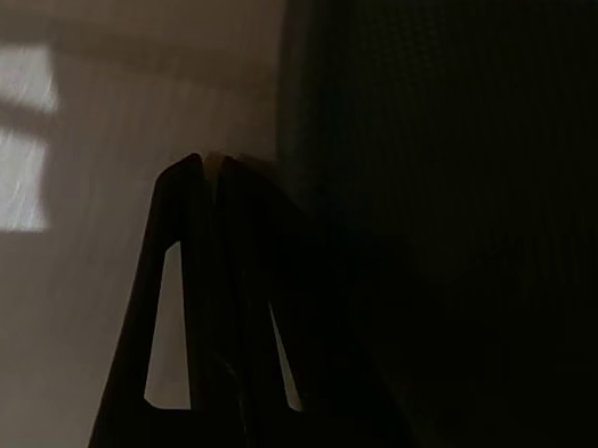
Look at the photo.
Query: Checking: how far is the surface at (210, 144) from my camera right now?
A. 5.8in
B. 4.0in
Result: B
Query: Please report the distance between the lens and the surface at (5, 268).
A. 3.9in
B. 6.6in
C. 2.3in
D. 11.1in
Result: A
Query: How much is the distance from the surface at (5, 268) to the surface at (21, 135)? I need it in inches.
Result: 0.8in
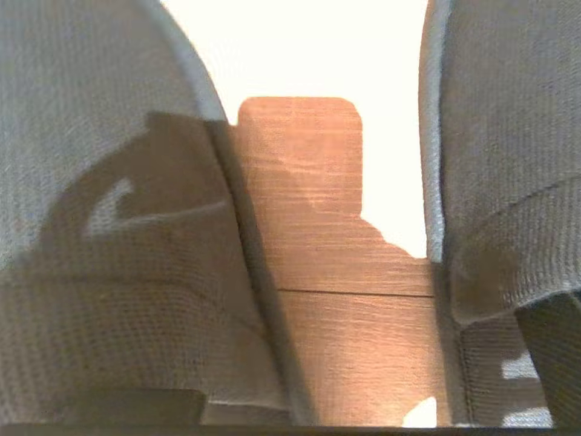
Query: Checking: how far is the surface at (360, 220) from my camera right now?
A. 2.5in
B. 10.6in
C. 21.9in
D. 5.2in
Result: D
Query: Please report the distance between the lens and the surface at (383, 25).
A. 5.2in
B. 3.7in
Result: A
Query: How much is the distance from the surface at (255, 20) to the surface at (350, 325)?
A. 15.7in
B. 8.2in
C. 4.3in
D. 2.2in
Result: C
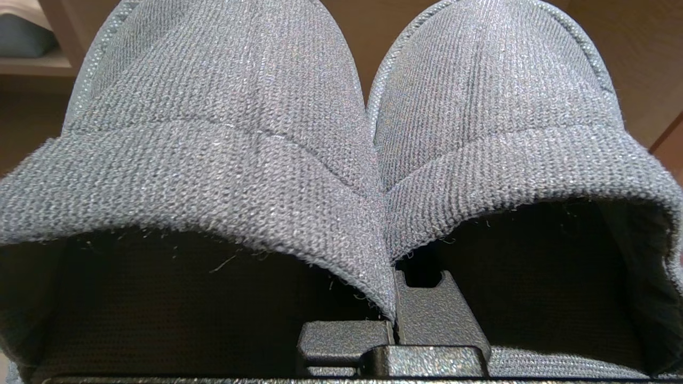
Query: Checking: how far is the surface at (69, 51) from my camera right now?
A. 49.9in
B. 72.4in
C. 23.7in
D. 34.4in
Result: C
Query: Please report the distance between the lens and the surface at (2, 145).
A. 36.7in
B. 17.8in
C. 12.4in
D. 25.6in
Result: A
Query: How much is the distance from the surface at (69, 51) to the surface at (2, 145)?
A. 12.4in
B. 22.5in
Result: B
